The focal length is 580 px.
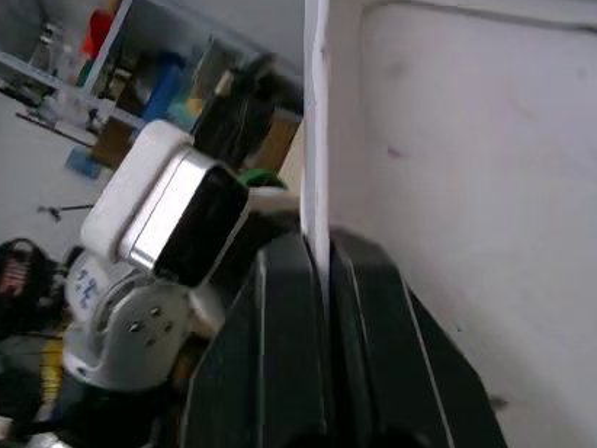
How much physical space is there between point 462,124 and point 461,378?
79 mm

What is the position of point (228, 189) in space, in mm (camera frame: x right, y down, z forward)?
(-21, -10, 166)

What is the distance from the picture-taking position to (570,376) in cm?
11.5

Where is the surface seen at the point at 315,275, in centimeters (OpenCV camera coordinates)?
(0.2, 0.7, 7.6)

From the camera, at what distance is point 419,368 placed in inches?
2.55

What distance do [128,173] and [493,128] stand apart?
9.7cm

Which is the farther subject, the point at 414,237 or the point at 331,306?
the point at 414,237

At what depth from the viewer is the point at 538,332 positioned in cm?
11.8

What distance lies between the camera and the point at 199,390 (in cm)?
6.2

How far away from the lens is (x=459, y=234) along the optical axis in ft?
0.40

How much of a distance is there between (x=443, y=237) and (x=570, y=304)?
1.18 inches

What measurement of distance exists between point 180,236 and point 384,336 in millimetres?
100

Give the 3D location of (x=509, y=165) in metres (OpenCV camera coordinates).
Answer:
(0.047, -0.013, 0.129)

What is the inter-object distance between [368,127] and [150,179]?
0.211ft

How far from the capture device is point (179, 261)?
161mm

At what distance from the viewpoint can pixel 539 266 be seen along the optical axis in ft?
0.40

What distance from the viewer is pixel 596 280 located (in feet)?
0.41

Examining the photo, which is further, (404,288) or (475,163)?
(475,163)

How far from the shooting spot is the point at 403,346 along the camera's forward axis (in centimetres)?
6.6

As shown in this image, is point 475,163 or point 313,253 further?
point 475,163
